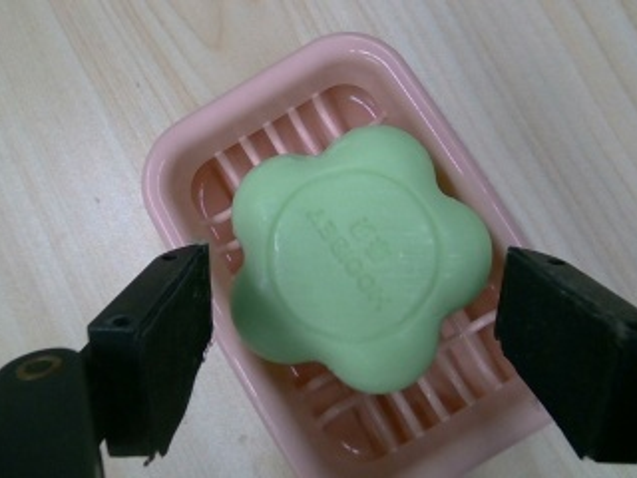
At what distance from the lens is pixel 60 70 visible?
0.159 m

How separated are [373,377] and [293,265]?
0.100 ft

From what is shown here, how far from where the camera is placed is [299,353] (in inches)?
3.92

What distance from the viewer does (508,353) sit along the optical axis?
9.4 centimetres

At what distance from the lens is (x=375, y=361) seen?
9.5 centimetres

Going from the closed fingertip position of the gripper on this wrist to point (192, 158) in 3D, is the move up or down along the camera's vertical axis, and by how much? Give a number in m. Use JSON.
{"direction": "up", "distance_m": 0.031}

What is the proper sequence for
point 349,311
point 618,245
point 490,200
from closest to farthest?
point 349,311 → point 490,200 → point 618,245

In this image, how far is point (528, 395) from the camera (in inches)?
4.48

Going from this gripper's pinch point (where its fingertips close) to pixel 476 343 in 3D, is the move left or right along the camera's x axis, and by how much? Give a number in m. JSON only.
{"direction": "right", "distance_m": 0.041}

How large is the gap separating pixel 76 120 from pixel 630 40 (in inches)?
7.78

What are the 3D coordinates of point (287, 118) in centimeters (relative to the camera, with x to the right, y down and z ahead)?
(-0.9, -3.6, 13.1)

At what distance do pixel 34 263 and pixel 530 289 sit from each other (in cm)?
15.9

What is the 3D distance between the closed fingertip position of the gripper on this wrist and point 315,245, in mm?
19

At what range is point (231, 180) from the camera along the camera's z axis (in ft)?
0.426

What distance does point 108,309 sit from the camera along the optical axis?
0.225 ft

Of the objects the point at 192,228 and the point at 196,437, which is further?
the point at 196,437

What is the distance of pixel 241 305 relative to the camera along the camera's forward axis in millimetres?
96

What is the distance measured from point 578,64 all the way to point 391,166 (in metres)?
0.100

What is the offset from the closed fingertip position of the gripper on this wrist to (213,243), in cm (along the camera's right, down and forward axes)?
(-3.7, -0.7, 1.0)

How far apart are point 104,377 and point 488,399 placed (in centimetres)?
10.1

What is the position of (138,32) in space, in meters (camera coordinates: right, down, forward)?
(-0.067, -0.077, 0.158)

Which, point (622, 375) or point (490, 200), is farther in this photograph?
point (490, 200)

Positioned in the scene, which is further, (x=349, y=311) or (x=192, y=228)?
(x=192, y=228)

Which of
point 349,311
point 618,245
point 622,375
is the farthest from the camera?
point 618,245

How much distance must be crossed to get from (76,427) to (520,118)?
0.502 feet

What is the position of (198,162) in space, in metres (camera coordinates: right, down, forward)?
(-0.035, -0.022, 0.123)

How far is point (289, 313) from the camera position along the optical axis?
3.81 inches
